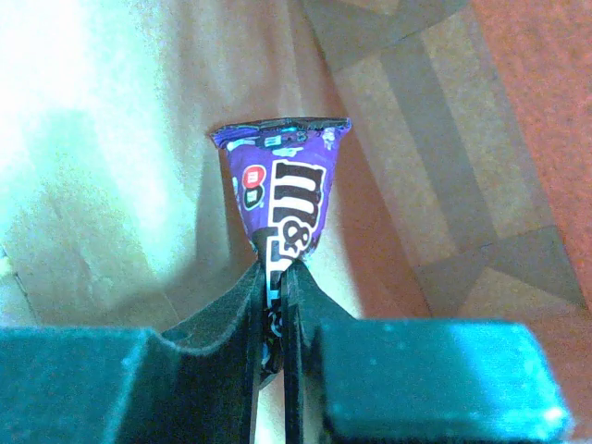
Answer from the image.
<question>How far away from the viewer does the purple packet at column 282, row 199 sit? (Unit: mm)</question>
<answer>137 mm</answer>
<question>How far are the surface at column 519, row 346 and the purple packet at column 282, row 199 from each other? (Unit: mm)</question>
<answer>109 mm</answer>
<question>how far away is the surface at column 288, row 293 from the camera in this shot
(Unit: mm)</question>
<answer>114 mm</answer>
